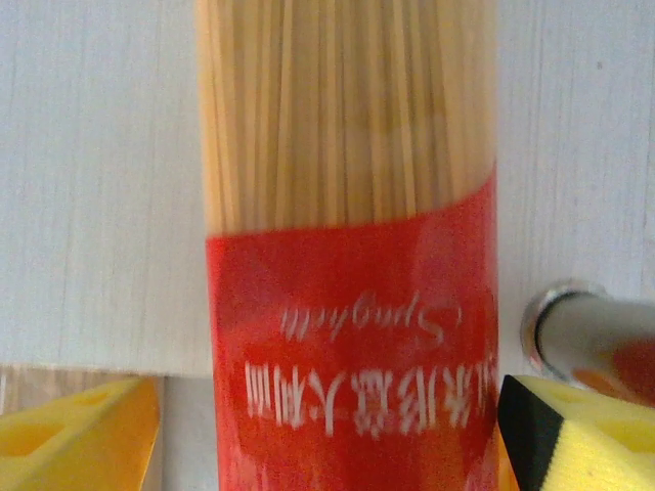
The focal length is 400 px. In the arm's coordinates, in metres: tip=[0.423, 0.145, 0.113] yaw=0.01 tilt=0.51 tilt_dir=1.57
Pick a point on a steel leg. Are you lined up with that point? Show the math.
Steel leg: pixel (582, 338)
Where the gripper would land: (329, 398)
Offset right in the picture: about 0.066 m
Offset up in the picture: about 0.011 m
Picture right, in the arm's axes = (cos(yaw), sin(yaw)) = (cos(0.01), sin(0.01)) = (1.000, 0.010)
Picture up, in the arm's axes = (-sin(yaw), cos(yaw)) = (-0.010, 1.000)
Move = offset right * picture right + offset up * picture up = 0.066 * (1.000, 0.010) + 0.011 * (-0.010, 1.000) = (0.066, 0.012) m
Target = tip + move = (0.423, 0.145) + (0.066, 0.012) = (0.489, 0.157) m
Distance to move = sqrt(0.066^2 + 0.012^2) = 0.067 m
Lined up (within 0.02 m)? 0.067 >= 0.02, so no
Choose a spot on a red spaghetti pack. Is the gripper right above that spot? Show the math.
Red spaghetti pack: pixel (348, 255)
Where the gripper would land: (329, 398)
Offset right in the picture: about 0.004 m
Offset up in the picture: about 0.033 m
Picture right, in the arm's axes = (cos(yaw), sin(yaw)) = (cos(0.01), sin(0.01)) = (1.000, 0.010)
Picture up, in the arm's axes = (-sin(yaw), cos(yaw)) = (-0.010, 1.000)
Move = offset right * picture right + offset up * picture up = 0.004 * (1.000, 0.010) + 0.033 * (-0.010, 1.000) = (0.004, 0.033) m
Target = tip + move = (0.423, 0.145) + (0.004, 0.033) = (0.427, 0.178) m
Distance to move = sqrt(0.004^2 + 0.033^2) = 0.033 m
Lined up (within 0.02 m)? 0.033 >= 0.02, so no
